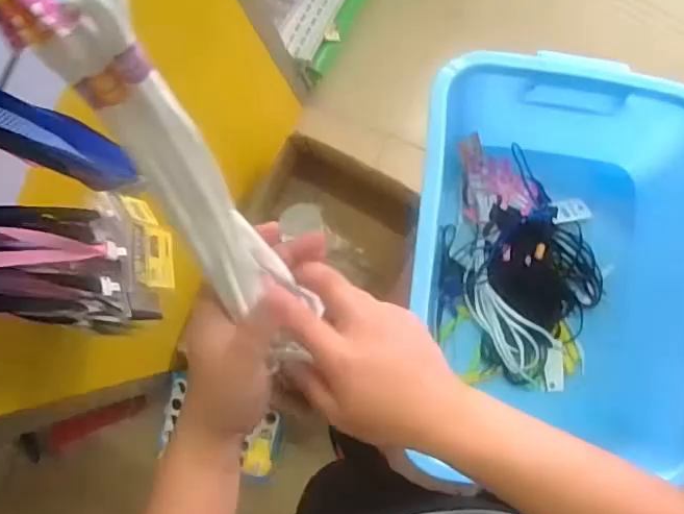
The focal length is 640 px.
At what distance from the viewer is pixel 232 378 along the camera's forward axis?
1.237ft

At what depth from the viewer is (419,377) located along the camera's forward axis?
399 mm

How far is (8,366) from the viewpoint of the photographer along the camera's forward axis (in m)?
0.752

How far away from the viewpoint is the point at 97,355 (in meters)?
0.856

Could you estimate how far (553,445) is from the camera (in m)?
0.370

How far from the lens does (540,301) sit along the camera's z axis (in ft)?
2.841

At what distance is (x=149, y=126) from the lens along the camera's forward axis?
303mm

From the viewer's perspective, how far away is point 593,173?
903mm

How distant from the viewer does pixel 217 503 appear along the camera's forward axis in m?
0.393
